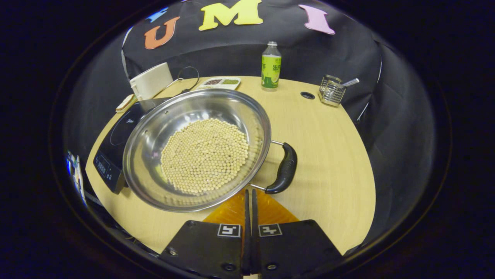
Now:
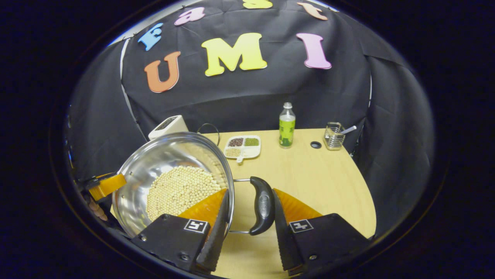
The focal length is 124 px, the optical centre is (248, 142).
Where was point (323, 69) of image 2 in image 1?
[325, 33]
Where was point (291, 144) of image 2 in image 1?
[275, 87]
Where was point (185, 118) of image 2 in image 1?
[171, 66]
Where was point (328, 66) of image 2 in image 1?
[332, 32]
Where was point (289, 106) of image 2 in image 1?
[274, 43]
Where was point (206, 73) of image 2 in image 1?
[200, 28]
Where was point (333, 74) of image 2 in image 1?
[338, 42]
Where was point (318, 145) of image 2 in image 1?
[311, 97]
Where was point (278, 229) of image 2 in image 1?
on the gripper
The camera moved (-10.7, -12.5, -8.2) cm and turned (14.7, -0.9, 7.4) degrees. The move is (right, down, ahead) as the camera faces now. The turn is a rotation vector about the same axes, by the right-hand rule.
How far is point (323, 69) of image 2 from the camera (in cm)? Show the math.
In image 1: (325, 33)
Lens distortion: too large to triangulate
Estimated depth ≈ 50.0 cm
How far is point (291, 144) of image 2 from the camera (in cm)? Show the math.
In image 1: (275, 87)
Lens distortion: too large to triangulate
Estimated depth ≈ 51.5 cm
